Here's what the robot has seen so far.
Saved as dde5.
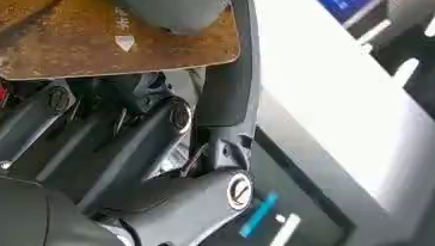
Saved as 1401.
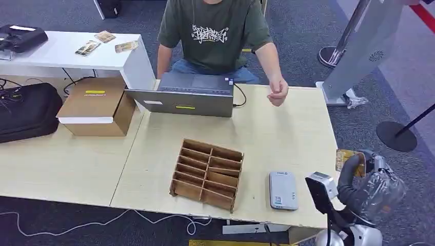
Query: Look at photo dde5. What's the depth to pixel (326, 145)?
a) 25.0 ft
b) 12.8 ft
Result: b)
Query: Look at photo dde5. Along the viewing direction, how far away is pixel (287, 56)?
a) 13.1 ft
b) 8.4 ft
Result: a)
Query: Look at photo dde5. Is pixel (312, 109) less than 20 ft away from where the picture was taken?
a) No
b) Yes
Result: b)
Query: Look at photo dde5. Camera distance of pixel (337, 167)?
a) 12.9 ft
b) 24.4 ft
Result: a)
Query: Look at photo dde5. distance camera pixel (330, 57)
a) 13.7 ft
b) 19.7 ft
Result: a)
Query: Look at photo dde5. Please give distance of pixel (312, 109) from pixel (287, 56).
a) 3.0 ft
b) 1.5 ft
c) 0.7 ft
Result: b)
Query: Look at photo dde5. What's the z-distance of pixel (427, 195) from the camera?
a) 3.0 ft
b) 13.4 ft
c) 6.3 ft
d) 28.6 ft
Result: b)
